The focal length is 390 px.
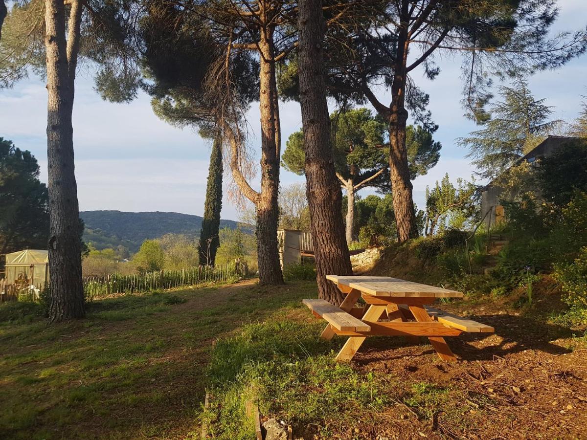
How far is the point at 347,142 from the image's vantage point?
889 inches

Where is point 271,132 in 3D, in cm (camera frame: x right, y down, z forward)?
(-55, -222, 983)

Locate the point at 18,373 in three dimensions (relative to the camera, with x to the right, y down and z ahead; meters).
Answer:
(-3.08, 1.72, 4.36)

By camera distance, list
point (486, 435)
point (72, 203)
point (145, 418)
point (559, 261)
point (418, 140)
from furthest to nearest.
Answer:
point (418, 140) → point (72, 203) → point (559, 261) → point (145, 418) → point (486, 435)

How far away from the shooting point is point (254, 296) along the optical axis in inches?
328

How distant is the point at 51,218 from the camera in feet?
23.7

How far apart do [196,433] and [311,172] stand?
11.6 ft

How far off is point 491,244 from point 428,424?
5836mm

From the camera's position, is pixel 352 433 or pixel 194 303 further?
pixel 194 303

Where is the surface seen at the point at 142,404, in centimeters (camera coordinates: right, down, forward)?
(-127, 155, 326)

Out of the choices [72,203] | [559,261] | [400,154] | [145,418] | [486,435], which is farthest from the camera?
[400,154]

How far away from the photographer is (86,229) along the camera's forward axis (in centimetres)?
4325

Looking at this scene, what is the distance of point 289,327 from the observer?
4559 mm

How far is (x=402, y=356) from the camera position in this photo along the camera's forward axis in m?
3.54

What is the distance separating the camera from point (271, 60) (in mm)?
9719

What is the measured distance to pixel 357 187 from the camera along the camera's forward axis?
23.4 metres

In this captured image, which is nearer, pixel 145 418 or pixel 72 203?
pixel 145 418

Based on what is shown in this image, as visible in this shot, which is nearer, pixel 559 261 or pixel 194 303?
pixel 559 261

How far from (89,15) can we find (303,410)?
36.5ft

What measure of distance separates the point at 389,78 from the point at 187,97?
254 inches

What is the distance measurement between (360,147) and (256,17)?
45.6 feet

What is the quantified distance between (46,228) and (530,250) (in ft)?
81.1

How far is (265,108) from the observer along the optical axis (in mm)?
9852
